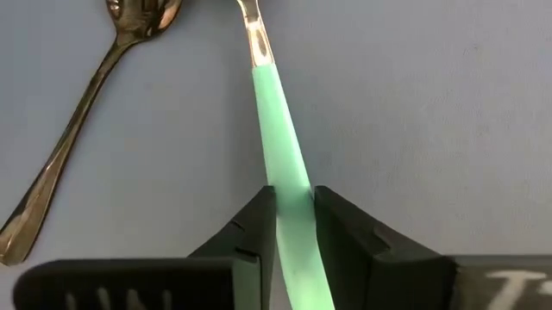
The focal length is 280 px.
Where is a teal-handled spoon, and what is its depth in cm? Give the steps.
Position in the image: (278, 129)
Opposite edges: (264, 158), (300, 152)
Size in pixels = sqrt((300 - 264)^2 + (158 - 152)^2) = 36 px
Actual size ≈ 1.4 cm
Distance from the camera = focal length * actual size / size in pixels = 280 * 1.4 / 36 = 10.9 cm
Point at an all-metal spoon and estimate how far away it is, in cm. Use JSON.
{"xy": [72, 134], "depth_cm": 12.5}
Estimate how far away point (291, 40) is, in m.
0.120
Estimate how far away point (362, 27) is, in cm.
11.8
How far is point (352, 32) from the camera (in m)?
0.119
